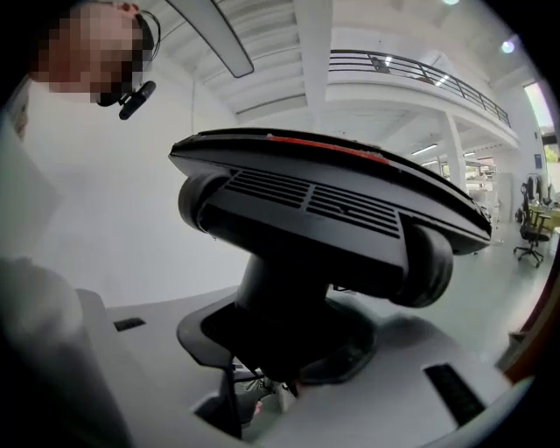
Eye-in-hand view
real distance the spot at pixel (273, 103) to the spot at pixel (206, 287): 2.5 m.
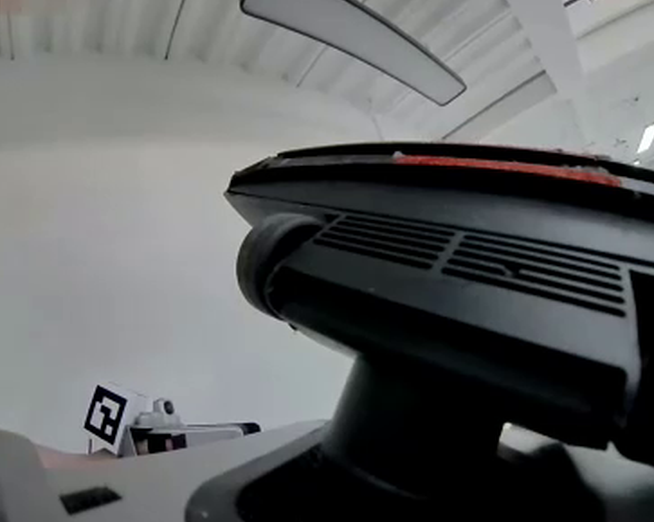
real distance the spot at pixel (319, 143) to the spot at pixel (287, 350): 1.1 m.
